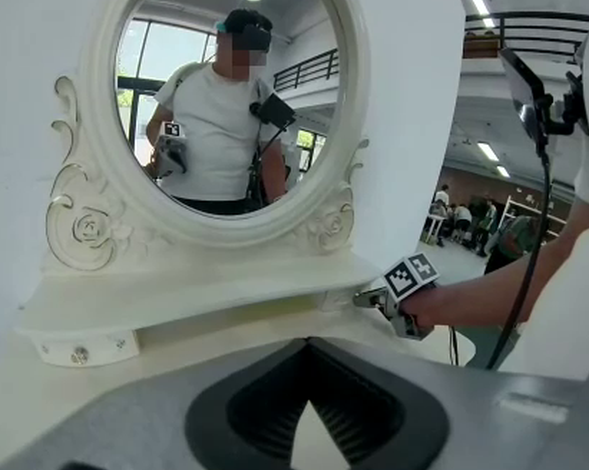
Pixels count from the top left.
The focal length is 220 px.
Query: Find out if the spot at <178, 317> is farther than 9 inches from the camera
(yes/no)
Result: yes
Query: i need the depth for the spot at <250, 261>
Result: 19.1 inches
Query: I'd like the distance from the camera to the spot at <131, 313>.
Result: 10.8 inches
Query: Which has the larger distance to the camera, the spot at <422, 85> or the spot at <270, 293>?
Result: the spot at <422, 85>
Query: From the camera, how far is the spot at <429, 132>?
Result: 28.6 inches
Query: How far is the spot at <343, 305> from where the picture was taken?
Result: 21.5 inches
